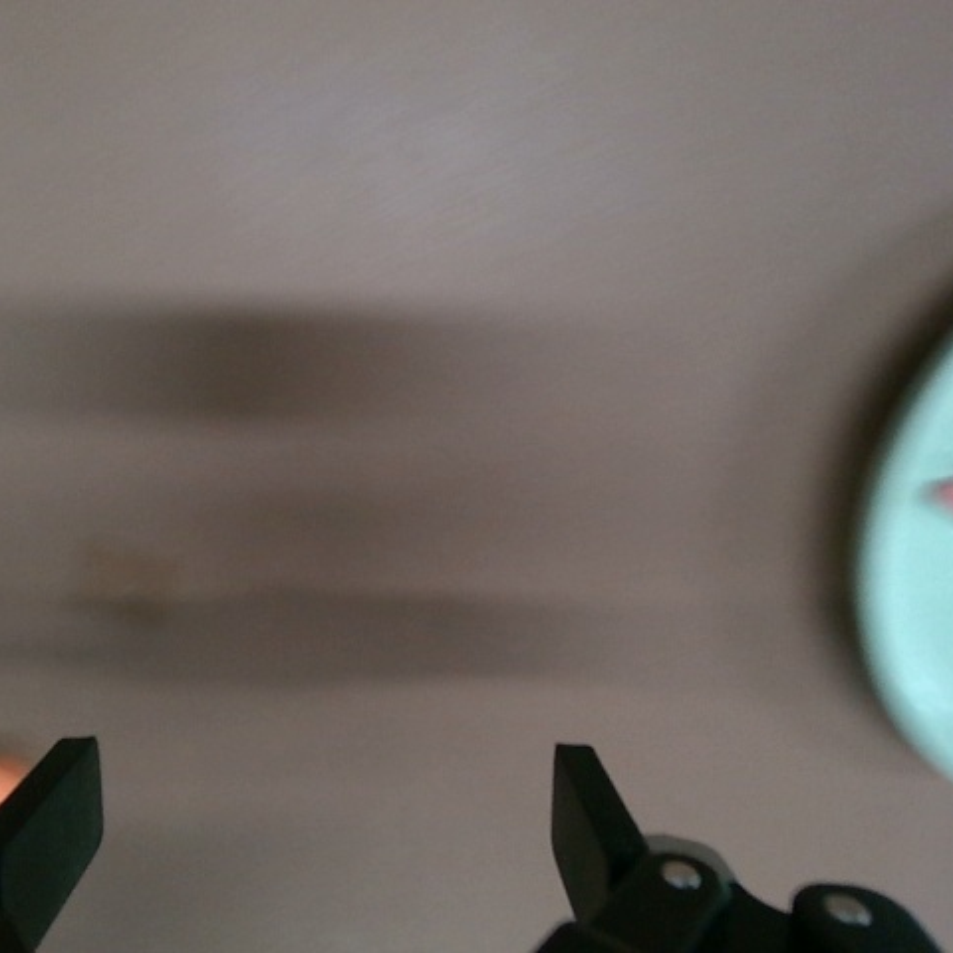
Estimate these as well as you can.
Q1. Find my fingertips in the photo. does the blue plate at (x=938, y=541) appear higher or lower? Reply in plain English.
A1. In the photo, the blue plate at (x=938, y=541) appears higher than the fingertips.

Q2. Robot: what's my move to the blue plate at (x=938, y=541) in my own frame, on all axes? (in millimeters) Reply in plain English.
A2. About 178 mm to the right, 34 mm up and 68 mm forward.

